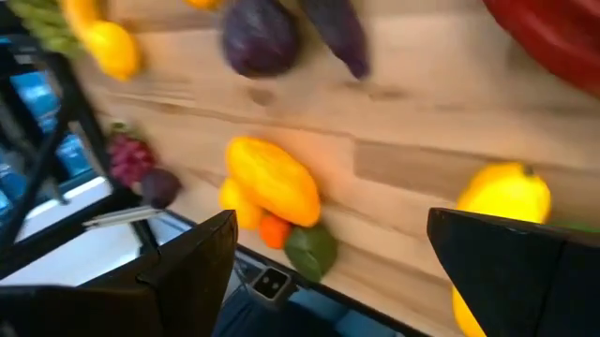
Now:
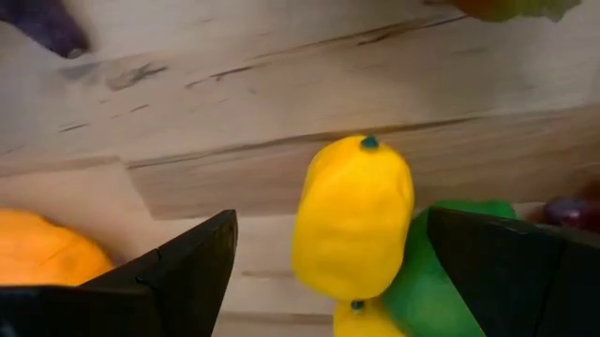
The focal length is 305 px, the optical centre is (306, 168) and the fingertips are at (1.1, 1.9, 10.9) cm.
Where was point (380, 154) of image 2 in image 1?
[532, 179]
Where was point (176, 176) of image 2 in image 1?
[381, 155]
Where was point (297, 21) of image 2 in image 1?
[503, 88]
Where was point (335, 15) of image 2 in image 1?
[529, 91]
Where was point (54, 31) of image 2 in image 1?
[356, 64]
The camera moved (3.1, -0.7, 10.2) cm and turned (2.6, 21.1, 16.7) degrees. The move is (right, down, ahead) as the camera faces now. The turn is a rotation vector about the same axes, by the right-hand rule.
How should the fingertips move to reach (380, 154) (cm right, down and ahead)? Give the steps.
In image 1: (532, 179)
Lens distortion: small
Corrected for the turn = (532, 179) rotated by (-2.6, -21.1, -16.7) degrees = (388, 150)
Shift in x = 388 − 380 = 8 px, too small to triangulate
Depth by eye ≈ 10.3 cm
Right of the camera = (x − centre x) × depth / focal length = (380 − 306) × 10.3 / 305 = 2.5 cm
Down from the camera = (y − centre y) × depth / focal length = (154 − 168) × 10.3 / 305 = -0.5 cm
Offset = (right, down, depth) − fingertips = (2.5, -0.5, 10.3) − (1.1, 1.9, 10.9) = (1.4, -2.4, -0.6) cm
Is that point where the fingertips would close? no
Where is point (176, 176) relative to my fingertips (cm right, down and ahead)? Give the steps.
In image 1: (381, 155)
Lens distortion: small
Corrected for the turn = (381, 155) rotated by (-2.6, -21.1, -16.7) degrees = (264, 165)
Shift in x = 264 − 176 = 88 px
Pixels from centre = 264 − 306 = -42 px
Depth = (focal length × move right − pixels from centre × move ahead) / shift = (305 × 3.1 − (-42) × 10.2) / 88 = (945.5 − (-428.4)) / 88 = 1373.9 / 88 = 15.6 cm
Right of the camera = (x − centre x) × depth / focal length = (176 − 306) × 15.6 / 305 = -6.6 cm
Down from the camera = (y − centre y) × depth / focal length = (176 − 168) × 15.6 / 305 = 0.4 cm
Offset = (right, down, depth) − fingertips = (-6.6, 0.4, 15.6) − (1.1, 1.9, 10.9) = (-7.7, -1.5, 4.7) cm
Is that point where the fingertips would close? no
